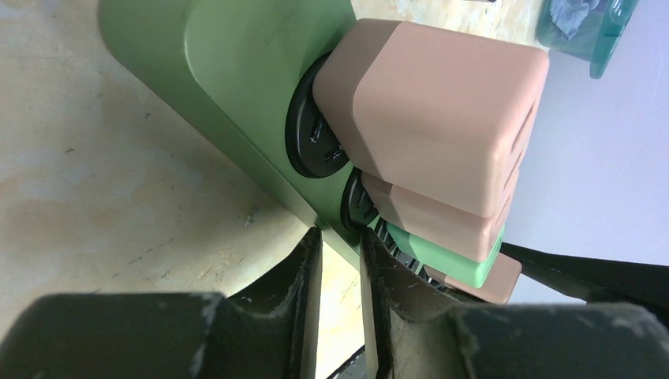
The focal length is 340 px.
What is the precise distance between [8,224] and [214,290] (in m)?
0.07

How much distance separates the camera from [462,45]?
0.07m

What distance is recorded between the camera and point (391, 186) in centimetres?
11.3

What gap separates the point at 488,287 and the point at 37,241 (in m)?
0.18

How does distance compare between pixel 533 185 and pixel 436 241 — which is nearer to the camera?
pixel 436 241

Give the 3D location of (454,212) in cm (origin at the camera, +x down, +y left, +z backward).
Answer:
(0.7, -3.4, -10.2)

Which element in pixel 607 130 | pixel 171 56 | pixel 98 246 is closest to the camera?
pixel 171 56

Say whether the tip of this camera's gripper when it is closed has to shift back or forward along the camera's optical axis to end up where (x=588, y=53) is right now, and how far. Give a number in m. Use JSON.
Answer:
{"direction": "forward", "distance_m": 0.225}

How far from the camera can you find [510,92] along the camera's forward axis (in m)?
0.06

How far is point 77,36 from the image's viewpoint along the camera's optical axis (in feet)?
0.23

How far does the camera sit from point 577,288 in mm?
168

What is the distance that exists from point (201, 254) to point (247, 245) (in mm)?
21

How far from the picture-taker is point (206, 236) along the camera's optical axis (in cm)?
11.7

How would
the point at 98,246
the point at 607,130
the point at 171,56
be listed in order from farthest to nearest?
the point at 607,130 → the point at 98,246 → the point at 171,56

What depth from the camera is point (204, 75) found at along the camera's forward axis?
63 millimetres

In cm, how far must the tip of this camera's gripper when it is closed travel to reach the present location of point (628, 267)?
13.2

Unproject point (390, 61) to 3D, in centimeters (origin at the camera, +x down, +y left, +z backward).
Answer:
(-2.8, -1.1, -7.3)

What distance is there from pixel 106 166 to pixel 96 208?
0.44 inches

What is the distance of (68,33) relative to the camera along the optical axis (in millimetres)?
68

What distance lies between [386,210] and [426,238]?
0.02 m

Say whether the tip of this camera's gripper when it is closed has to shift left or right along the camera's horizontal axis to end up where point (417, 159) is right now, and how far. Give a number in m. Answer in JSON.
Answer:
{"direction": "right", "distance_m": 0.018}

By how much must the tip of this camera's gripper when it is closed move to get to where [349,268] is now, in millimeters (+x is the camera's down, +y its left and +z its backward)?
(33, -6, -78)

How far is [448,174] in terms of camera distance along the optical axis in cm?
7.8

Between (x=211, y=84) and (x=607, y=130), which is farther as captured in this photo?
(x=607, y=130)

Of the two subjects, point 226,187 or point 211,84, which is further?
point 226,187

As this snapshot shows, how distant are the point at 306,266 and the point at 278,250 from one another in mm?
52

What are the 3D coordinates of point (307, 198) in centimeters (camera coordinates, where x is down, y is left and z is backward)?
(0.3, 1.0, -10.7)
